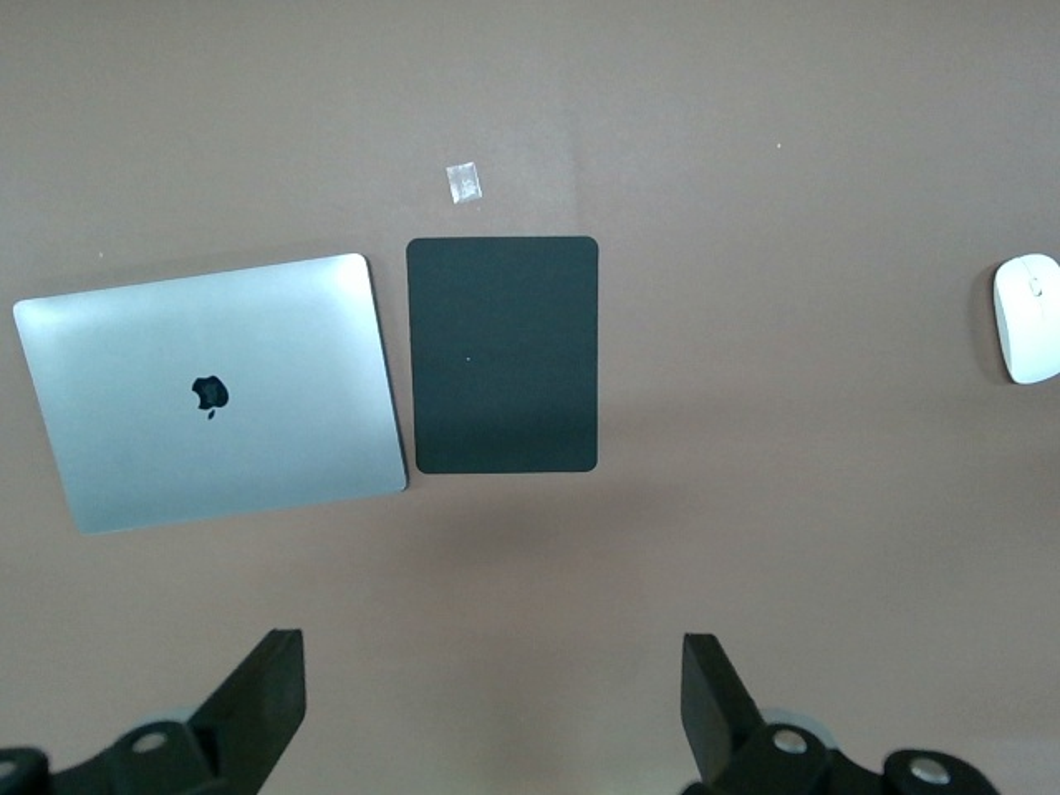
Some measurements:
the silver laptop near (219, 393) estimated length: 11.8 inches
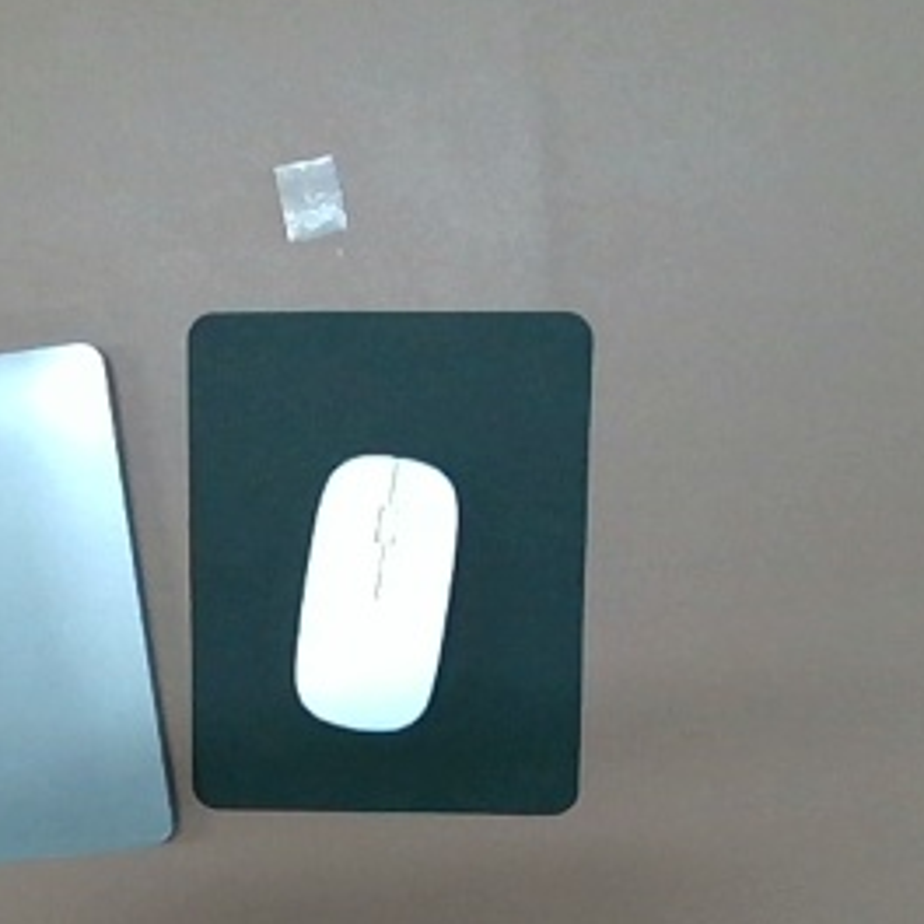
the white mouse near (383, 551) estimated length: 4.5 inches
